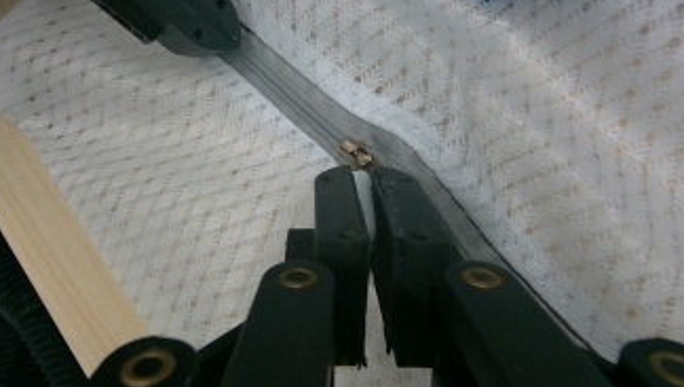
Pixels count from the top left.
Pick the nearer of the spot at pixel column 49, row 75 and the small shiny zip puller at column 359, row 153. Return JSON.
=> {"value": "small shiny zip puller at column 359, row 153"}
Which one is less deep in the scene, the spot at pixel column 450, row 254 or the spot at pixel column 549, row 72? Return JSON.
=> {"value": "spot at pixel column 450, row 254"}
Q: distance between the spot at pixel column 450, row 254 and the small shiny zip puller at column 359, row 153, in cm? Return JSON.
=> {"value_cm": 4.9}
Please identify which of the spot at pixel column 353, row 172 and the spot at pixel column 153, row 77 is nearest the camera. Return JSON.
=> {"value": "spot at pixel column 353, row 172"}
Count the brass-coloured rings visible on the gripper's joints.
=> There are four brass-coloured rings.
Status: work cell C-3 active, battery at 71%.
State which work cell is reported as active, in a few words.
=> Work cell C-3
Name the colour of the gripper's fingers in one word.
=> Black
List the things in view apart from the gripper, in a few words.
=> Patterned white fabric, grey zipper with metal slider, pale wooden strip
